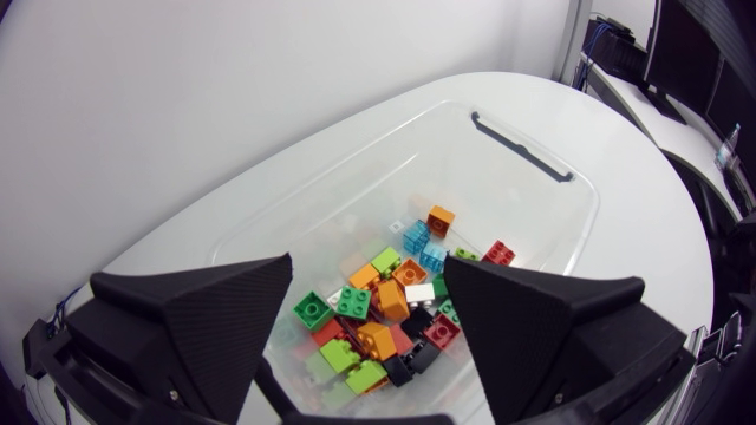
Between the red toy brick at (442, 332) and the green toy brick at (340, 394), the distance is fourteen centimetres.
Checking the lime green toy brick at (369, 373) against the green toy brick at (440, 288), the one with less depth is the lime green toy brick.
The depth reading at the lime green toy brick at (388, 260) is thirty-one centimetres.
